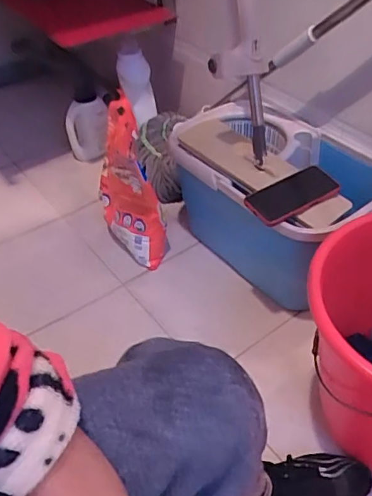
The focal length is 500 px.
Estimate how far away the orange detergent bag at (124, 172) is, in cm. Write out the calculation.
Endpoints: (107, 104), (155, 269)
Actual size: about 38.0 cm
Size in pixels = sqrt((155 - 107)^2 + (269 - 104)^2) = 172 px
Depth = focal length * actual size / size in pixels = 500 * 38.0 / 172 = 110.5 cm
